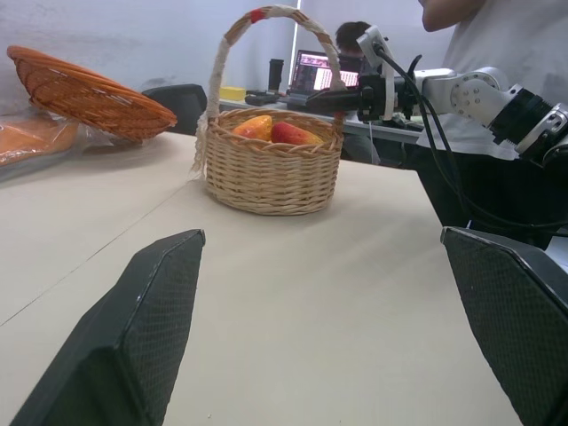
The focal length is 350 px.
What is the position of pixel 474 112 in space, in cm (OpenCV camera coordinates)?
(22.1, -12.0, 40.1)

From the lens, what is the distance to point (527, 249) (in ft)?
0.238

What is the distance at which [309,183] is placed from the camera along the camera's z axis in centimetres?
43.7

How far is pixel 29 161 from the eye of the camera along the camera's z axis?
1.631ft

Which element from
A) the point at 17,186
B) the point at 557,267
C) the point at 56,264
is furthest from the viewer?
the point at 17,186

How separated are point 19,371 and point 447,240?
26.5 centimetres

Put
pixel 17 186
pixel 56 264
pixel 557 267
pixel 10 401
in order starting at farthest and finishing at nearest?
1. pixel 17 186
2. pixel 56 264
3. pixel 10 401
4. pixel 557 267

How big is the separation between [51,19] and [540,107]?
0.844 metres

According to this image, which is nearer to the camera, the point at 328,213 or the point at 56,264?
the point at 56,264

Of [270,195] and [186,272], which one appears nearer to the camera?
[186,272]

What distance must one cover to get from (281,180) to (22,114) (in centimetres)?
43.6

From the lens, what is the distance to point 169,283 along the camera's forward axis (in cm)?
7.4

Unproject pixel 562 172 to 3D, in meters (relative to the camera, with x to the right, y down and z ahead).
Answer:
(0.289, -0.045, 0.357)

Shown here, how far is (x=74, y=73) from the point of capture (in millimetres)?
489

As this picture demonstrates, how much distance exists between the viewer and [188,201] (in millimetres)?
467

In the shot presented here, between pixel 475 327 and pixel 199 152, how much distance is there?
18.03 inches

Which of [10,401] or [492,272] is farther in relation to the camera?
[10,401]

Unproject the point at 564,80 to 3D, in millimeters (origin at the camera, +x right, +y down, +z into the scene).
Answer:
(560, -271, 688)

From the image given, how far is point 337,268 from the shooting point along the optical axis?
0.367 metres

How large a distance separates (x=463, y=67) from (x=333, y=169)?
0.646m

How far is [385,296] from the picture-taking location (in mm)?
333

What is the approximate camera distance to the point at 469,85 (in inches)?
15.41

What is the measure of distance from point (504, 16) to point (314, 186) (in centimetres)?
72.7
